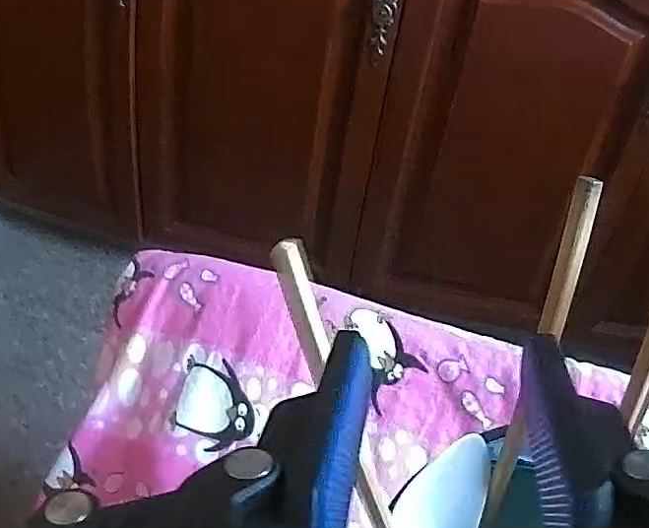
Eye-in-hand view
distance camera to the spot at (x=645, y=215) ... 83.9 cm
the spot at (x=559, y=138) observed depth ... 80.2 cm
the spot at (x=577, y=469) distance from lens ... 8.3 cm
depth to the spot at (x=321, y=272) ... 107.3 cm
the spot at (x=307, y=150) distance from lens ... 91.6 cm
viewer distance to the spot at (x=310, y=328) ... 16.7 cm
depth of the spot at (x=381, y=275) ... 104.3 cm
